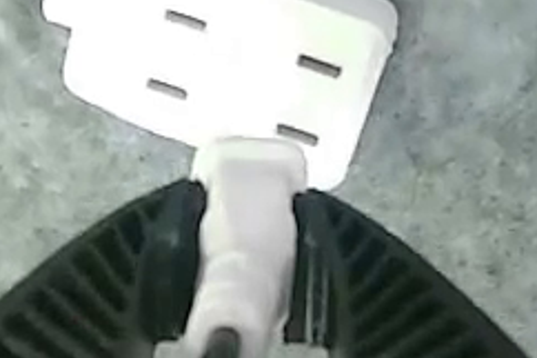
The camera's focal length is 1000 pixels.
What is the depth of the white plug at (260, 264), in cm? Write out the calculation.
True size: about 1.1 cm
Endpoints: (201, 261), (294, 267)
Size in pixels = sqrt((294 - 201)^2 + (267 - 261)^2) = 93 px
Distance from the camera = focal length * true size / size in pixels = 1000 * 1.1 / 93 = 11.8 cm
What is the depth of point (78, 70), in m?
0.17
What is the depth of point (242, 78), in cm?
15.7
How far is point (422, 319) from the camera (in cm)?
10.3
